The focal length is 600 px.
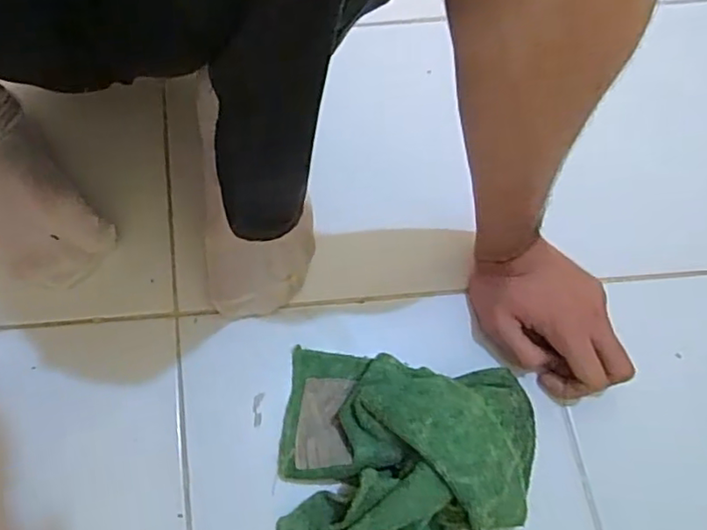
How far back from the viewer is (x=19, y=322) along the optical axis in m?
0.45

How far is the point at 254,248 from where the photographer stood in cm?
49.1

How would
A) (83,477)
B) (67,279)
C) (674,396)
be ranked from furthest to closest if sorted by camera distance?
1. (674,396)
2. (67,279)
3. (83,477)

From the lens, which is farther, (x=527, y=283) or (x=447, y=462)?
(x=527, y=283)

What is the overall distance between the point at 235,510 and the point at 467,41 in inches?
13.53

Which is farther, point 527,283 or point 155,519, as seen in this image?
point 527,283

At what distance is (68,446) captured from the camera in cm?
42.4

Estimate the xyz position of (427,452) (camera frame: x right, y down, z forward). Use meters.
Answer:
(0.045, 0.127, 0.423)

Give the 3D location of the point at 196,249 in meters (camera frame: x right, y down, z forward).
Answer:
(-0.137, -0.013, 0.504)

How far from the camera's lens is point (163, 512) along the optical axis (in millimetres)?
421

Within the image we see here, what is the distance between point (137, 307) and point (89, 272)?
0.167 ft

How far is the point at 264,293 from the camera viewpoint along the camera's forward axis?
0.49 m

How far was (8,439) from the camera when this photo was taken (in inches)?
16.29

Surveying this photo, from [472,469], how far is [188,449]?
0.20 meters

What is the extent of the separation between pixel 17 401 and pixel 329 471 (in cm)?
24.8

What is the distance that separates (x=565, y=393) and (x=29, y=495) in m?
0.41

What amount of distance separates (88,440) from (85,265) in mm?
145

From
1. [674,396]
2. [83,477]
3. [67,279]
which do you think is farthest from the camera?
[674,396]

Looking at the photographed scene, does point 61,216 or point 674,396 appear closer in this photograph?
point 61,216

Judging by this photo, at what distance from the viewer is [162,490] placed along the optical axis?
1.403 feet

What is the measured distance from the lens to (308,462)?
0.44 meters

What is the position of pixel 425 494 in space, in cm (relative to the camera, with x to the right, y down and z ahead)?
(4.2, 15.1, 40.8)

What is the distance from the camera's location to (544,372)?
20.52 inches
